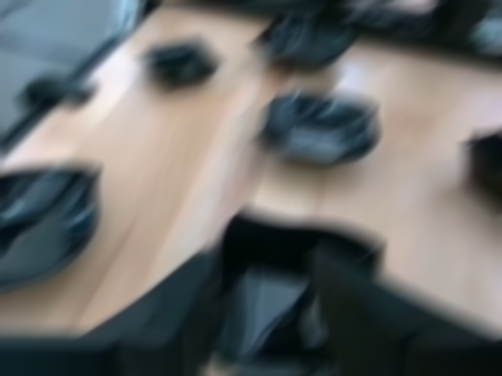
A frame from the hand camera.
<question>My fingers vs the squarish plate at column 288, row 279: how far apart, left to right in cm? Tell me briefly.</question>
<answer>Best guess: 2.6 cm right.</answer>
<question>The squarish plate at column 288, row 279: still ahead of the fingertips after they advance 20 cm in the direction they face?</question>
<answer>No.</answer>
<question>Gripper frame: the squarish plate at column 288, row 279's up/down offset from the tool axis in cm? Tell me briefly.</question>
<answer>Estimate: 6.0 cm down.</answer>
